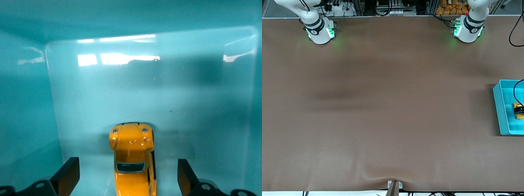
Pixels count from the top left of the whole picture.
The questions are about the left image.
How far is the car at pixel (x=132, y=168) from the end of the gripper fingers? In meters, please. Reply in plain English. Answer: The car at pixel (x=132, y=168) is located 0.004 meters from the end effector's fingertips.
